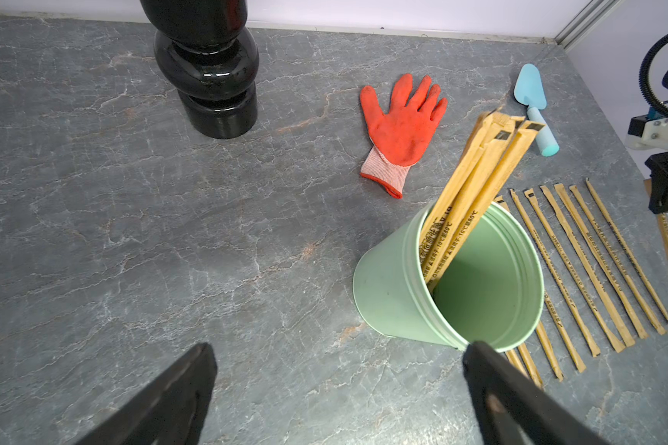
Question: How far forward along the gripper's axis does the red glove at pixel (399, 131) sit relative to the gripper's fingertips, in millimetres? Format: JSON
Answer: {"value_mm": 350}

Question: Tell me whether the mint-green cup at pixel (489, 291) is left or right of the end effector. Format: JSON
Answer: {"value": "right"}

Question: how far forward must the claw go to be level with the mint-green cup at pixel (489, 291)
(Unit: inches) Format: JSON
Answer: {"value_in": 4.6}

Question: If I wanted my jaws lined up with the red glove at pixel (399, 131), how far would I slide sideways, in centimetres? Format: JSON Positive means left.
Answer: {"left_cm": -10.1}

